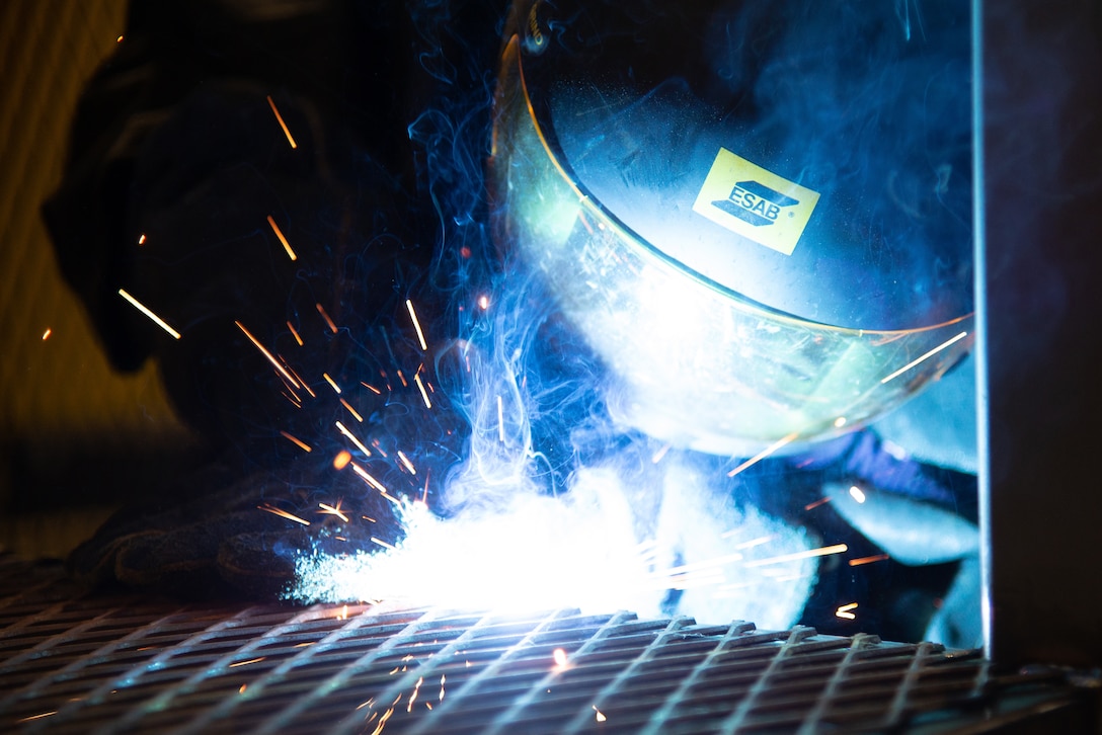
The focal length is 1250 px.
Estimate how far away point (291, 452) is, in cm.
99.5
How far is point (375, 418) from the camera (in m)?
0.974
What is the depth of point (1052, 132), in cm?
61.3
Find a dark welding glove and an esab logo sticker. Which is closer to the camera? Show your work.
Dark welding glove: pixel (230, 534), depth ≈ 85.1 cm
Esab logo sticker: pixel (755, 202), depth ≈ 72.4 cm
Comparison: 72.4 < 85.1
Closer to the camera: esab logo sticker
